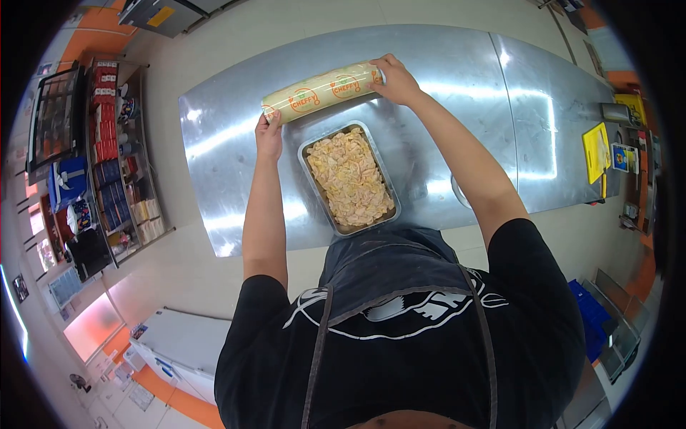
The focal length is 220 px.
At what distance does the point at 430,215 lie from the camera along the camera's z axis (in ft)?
2.142

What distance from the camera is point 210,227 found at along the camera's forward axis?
2.542 feet

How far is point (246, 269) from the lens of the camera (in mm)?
421

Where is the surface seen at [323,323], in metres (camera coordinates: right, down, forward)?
(-0.013, 0.112, 0.230)

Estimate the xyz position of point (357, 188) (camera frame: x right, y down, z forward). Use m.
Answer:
(0.066, -0.103, 0.630)

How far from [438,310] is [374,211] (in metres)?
0.458

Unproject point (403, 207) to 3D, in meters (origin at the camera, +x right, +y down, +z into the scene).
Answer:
(0.216, -0.054, 0.668)

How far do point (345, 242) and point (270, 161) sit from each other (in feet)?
1.075

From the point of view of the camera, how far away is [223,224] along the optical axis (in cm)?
75.7

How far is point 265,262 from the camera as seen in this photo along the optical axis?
0.423 m

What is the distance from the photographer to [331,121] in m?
0.601

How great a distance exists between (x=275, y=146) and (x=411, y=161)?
15.39 inches

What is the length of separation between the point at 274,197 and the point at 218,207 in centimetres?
37.3

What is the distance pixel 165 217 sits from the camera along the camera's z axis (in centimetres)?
168.2

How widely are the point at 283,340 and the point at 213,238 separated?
70.0 centimetres

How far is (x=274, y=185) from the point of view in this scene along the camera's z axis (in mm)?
511

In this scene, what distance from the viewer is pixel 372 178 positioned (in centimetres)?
61.2

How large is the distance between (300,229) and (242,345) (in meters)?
0.496
